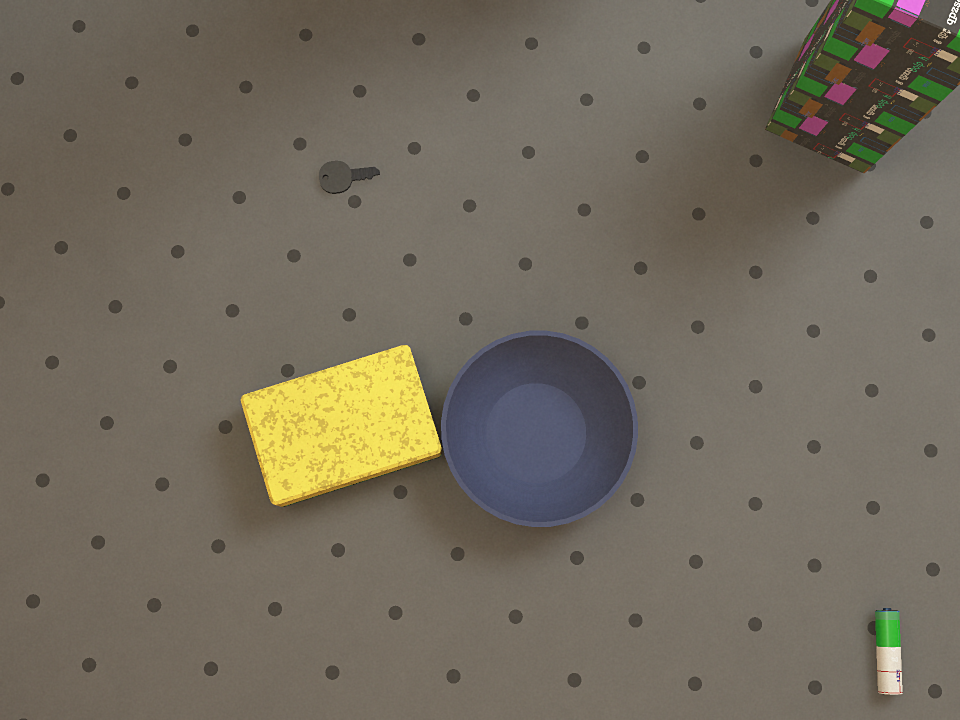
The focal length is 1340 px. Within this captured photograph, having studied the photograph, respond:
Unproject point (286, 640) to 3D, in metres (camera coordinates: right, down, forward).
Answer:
(-0.118, 0.171, 0.816)

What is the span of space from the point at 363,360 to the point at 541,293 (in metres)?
0.126

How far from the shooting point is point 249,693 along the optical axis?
0.811 meters

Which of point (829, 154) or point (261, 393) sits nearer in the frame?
point (261, 393)

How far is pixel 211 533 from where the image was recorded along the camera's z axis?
0.825 m

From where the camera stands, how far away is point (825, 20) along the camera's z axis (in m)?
0.792

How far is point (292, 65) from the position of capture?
34.25 inches

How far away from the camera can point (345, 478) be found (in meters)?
0.794

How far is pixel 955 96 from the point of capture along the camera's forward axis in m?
0.875

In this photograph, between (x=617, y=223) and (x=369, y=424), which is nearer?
(x=369, y=424)

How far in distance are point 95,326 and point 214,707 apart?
0.813 feet

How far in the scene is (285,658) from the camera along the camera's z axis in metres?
0.815

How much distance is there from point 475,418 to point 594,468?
0.080 meters

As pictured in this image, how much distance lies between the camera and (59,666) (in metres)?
0.811

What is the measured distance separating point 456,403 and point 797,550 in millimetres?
232

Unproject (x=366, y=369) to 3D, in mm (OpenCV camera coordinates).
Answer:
(-68, 6, 804)
